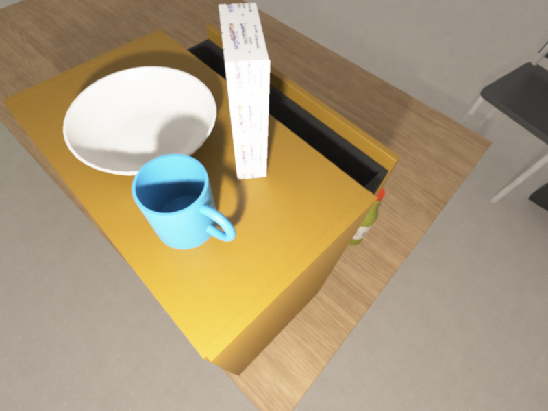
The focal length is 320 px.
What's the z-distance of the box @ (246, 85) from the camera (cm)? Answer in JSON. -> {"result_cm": 28.3}
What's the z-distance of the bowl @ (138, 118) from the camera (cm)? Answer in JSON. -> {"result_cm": 44.7}
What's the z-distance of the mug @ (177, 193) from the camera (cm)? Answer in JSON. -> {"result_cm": 37.9}
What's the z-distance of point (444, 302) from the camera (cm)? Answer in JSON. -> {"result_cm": 142.7}
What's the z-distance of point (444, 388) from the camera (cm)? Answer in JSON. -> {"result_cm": 125.7}
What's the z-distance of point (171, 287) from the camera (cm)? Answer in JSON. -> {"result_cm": 33.6}
